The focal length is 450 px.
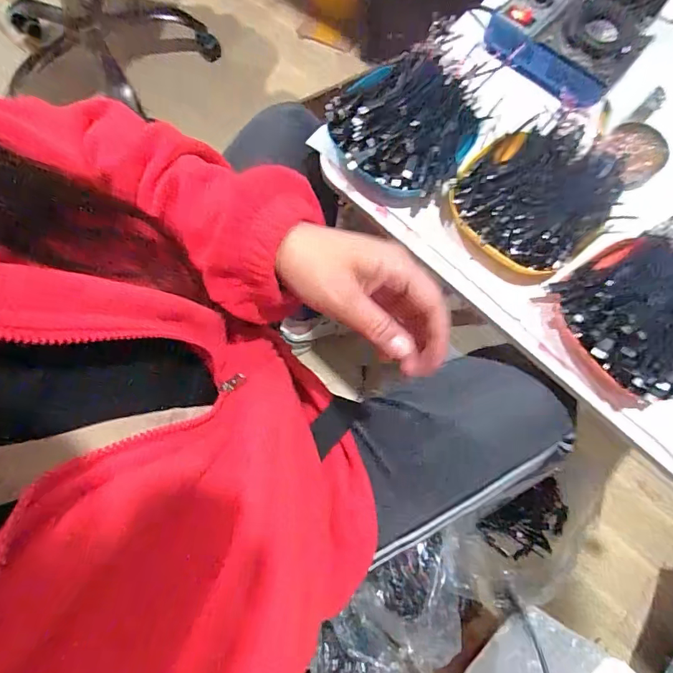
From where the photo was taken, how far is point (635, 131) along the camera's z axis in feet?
1.476

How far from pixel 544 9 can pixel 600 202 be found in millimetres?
249

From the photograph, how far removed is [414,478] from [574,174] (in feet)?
1.088

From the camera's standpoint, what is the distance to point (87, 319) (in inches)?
8.31

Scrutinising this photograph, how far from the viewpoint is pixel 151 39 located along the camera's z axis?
1.145 meters

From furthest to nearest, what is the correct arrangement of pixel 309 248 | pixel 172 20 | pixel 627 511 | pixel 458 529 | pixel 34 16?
pixel 172 20, pixel 34 16, pixel 627 511, pixel 458 529, pixel 309 248

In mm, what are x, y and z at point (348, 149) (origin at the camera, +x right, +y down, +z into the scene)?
(11, -184, 442)

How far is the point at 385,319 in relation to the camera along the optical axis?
289 mm

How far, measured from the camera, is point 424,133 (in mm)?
426

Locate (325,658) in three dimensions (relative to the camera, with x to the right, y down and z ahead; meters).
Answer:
(-0.015, 0.434, 0.605)

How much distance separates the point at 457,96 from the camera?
45.0 cm

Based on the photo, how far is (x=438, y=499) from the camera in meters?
0.449

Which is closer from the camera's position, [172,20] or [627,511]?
[627,511]

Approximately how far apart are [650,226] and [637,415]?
0.182 meters

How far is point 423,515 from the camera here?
17.71 inches

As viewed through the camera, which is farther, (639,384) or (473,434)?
(473,434)

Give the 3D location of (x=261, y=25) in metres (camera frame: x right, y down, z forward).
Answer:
(-0.196, -0.813, 1.172)

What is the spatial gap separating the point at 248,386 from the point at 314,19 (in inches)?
43.93

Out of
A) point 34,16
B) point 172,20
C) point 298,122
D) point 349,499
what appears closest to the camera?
point 349,499

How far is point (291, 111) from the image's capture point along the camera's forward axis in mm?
504

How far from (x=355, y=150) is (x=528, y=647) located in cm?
57.8

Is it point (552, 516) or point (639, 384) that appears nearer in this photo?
point (639, 384)

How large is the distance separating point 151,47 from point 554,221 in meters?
1.218
